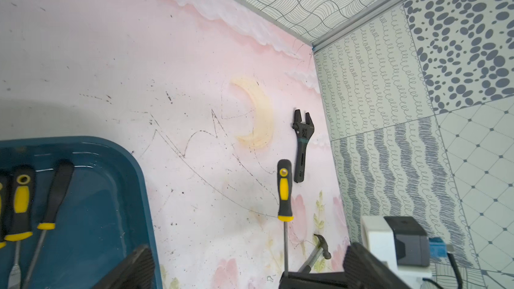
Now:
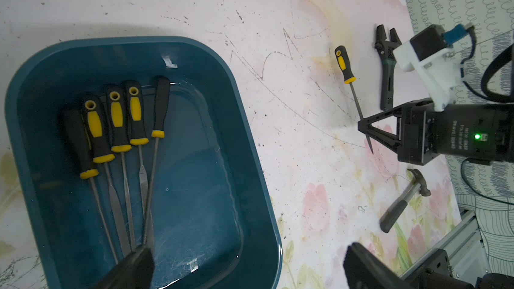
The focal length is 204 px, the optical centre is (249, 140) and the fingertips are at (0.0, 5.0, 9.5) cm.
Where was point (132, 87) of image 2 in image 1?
[23, 175]
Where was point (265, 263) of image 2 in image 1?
out of view
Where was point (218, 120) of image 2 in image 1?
[126, 203]
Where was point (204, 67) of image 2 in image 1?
[114, 160]
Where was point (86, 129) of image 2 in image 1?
out of view
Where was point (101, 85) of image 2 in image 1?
out of view
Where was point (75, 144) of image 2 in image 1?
out of view
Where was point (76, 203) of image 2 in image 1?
out of view
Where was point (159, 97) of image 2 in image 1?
[56, 184]
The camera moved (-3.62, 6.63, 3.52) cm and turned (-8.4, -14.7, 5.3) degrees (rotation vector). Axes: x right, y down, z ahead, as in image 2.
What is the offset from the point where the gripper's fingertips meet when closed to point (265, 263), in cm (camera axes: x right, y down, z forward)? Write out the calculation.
In image 1: out of view, so can't triangulate
Depth by eye: about 20.8 cm
Right of the camera: about 1.6 cm
Down from the camera: about 11.8 cm
Offset = (right, down, depth) - fingertips = (1.6, 11.8, 20.8) - (0.0, 5.0, 9.5) = (1.6, 6.8, 11.3) cm
If I closed now, would that point be between the fingertips? no
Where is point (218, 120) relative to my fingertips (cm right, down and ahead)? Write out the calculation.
In image 1: (126, 203)
Lens distortion: small, but non-square pixels can throw off triangulation
Depth by eye: about 24.6 cm
Right of the camera = (x - centre x) * depth / focal length = (218 - 249) * 24.6 / 204 = -3.7 cm
Down from the camera = (y - centre y) * depth / focal length = (120 - 140) * 24.6 / 204 = -2.4 cm
Offset = (right, down, depth) - fingertips = (-3.7, -2.4, 24.6) - (0.0, 5.0, 9.5) = (-3.7, -7.4, 15.1) cm
If I closed now, would that point be between the fingertips? no
